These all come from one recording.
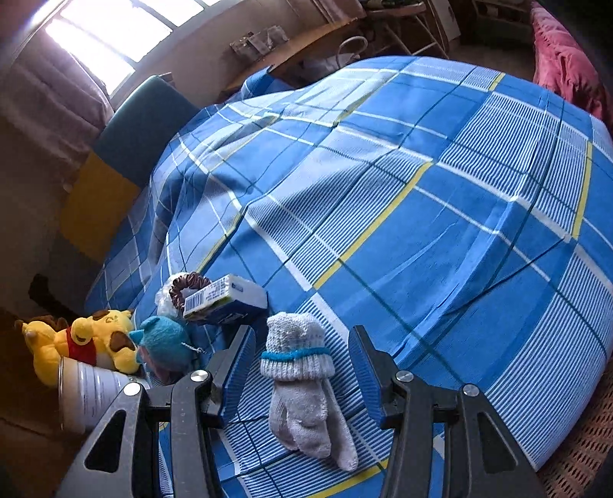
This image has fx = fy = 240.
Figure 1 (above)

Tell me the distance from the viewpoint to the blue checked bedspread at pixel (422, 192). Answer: 0.180 meters
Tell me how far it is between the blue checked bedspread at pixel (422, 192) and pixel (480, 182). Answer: 0.057 meters
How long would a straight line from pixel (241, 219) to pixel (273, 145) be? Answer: 0.146 meters
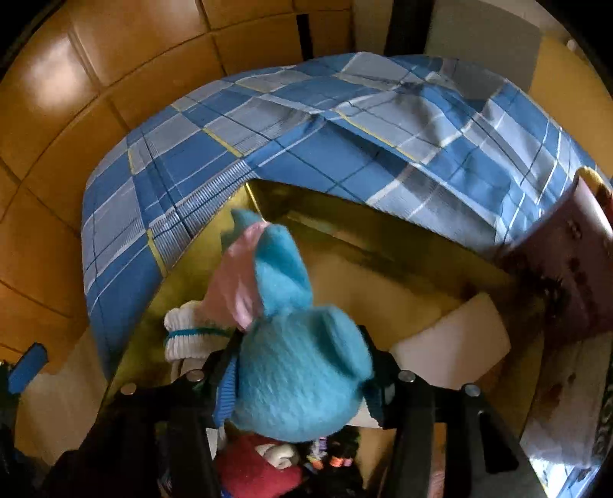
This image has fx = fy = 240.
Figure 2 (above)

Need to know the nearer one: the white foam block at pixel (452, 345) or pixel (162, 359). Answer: The white foam block at pixel (452, 345)
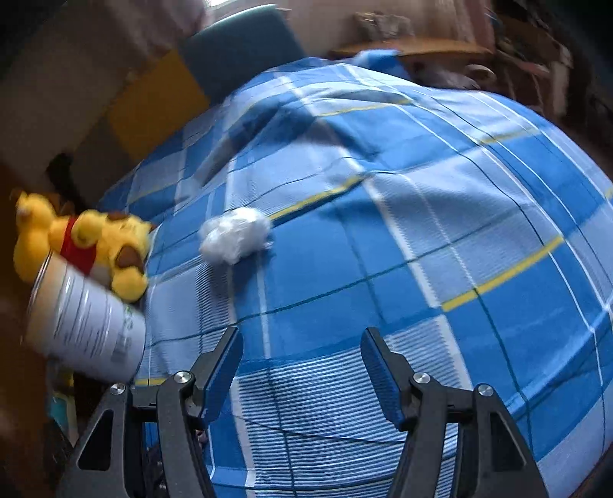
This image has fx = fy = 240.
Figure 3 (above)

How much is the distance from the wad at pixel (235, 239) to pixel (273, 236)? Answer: 0.047 meters
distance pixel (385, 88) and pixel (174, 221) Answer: 0.453 meters
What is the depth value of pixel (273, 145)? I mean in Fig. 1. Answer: 0.341 meters
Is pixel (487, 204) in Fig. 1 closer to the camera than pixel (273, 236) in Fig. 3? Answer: Yep
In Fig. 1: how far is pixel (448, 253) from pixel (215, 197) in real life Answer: 0.361 meters
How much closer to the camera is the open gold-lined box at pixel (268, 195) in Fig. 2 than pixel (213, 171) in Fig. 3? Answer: 0.230 meters
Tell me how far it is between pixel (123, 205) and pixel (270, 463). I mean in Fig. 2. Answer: 0.394 meters
